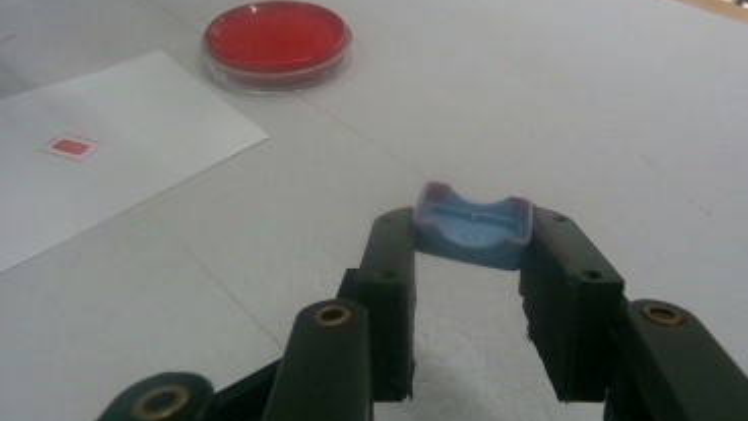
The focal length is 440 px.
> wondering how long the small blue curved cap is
Probably 0.9 in.
